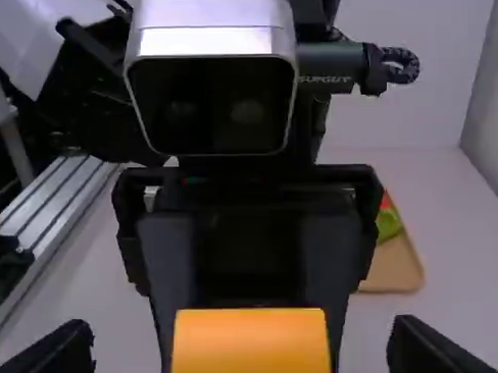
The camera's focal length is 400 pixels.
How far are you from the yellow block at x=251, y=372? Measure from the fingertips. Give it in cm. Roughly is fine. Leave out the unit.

2

